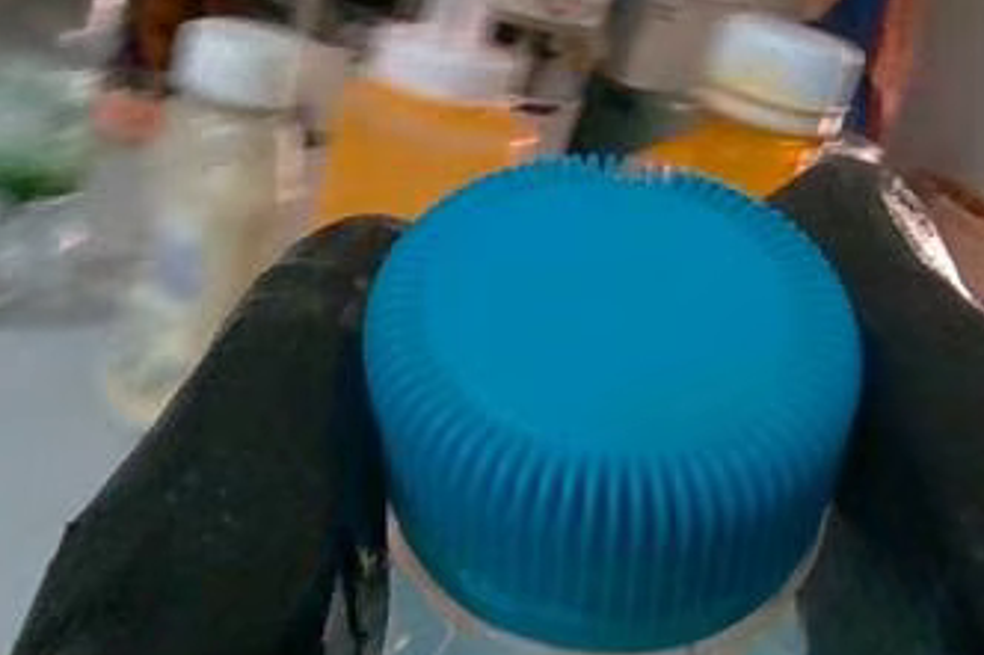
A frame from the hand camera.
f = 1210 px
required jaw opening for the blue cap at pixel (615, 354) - 1.1 inches
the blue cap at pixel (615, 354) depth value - 2.7 inches
